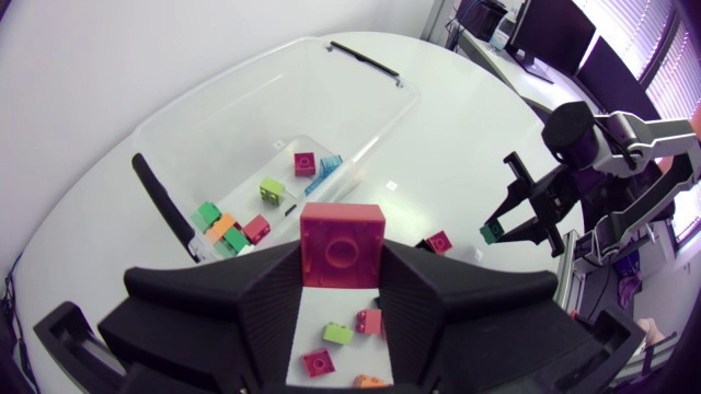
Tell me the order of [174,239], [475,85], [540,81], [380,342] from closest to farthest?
1. [380,342]
2. [174,239]
3. [475,85]
4. [540,81]

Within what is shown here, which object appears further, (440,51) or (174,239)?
(440,51)

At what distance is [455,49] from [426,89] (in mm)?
919

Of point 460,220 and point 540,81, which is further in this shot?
point 540,81

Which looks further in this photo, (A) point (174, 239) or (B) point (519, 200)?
(A) point (174, 239)

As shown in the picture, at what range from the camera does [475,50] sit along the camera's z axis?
1.043 meters

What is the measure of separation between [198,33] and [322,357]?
1.985 feet

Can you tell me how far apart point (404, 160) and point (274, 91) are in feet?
0.849

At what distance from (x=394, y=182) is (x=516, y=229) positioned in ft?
0.709

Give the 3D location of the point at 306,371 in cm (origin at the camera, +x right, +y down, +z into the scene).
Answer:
(-4.2, 23.9, 23.7)

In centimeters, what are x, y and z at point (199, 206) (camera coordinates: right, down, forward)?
(-19.5, 3.9, 30.5)

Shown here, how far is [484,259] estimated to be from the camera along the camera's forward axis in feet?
1.166

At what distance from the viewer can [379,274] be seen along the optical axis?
0.097 metres

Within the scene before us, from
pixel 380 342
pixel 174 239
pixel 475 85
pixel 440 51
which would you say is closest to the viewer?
pixel 380 342

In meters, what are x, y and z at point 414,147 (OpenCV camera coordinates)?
(0.145, -0.061, 0.467)

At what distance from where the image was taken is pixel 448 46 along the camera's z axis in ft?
4.073

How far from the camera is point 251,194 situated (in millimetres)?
360

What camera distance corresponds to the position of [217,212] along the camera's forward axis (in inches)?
11.77

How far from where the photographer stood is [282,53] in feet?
0.943

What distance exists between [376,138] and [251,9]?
0.488 meters

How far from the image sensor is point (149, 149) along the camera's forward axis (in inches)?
7.81

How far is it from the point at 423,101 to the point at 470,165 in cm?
19.9

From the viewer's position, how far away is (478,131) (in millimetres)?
540
